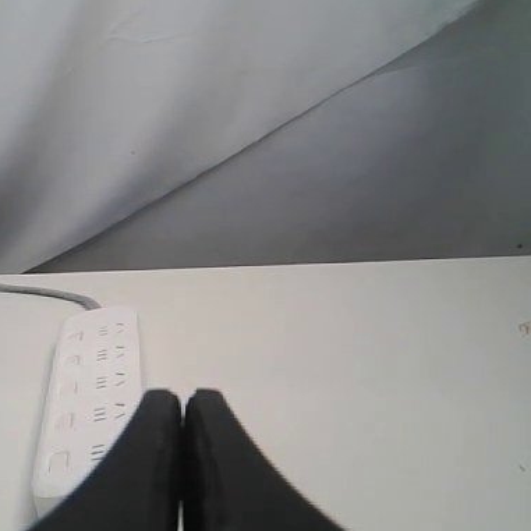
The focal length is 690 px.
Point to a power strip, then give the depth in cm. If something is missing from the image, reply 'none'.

(88, 396), 50.7cm

